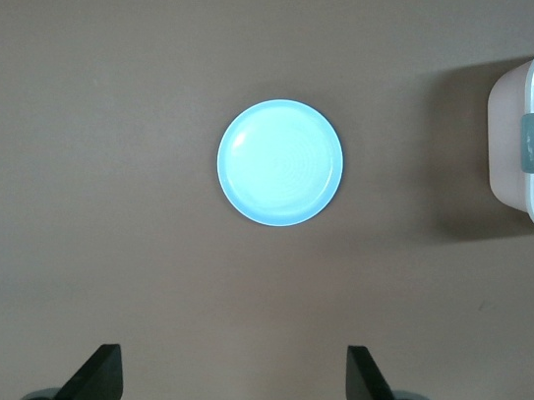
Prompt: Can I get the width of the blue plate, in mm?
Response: Around 186 mm, I'd say.

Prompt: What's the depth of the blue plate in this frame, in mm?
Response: About 576 mm from the camera.

